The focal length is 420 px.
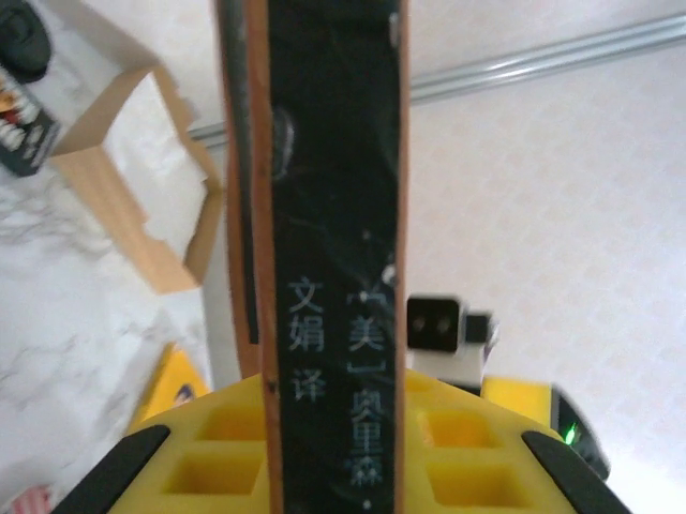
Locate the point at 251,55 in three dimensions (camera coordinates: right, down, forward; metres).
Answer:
(-0.009, -0.020, 0.042)

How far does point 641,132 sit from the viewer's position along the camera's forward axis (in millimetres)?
642

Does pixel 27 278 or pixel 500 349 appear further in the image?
pixel 500 349

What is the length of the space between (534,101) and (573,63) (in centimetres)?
8.1

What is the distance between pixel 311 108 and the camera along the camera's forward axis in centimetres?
4.2

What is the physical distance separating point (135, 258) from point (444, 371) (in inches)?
14.82

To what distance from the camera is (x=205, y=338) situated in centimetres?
63.7

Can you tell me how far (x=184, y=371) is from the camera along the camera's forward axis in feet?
1.778

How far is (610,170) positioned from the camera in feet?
2.106

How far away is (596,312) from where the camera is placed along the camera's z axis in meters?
0.620

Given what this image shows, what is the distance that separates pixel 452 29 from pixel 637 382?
0.566 metres

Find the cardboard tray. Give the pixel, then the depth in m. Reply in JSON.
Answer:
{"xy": [129, 203], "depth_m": 0.431}

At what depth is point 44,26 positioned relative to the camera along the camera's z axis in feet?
1.292

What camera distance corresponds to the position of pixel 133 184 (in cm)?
47.7

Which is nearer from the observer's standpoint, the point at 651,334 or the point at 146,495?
the point at 146,495

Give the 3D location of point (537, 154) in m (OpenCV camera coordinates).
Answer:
(0.311, -0.159, 0.661)

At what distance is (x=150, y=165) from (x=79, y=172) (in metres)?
0.121
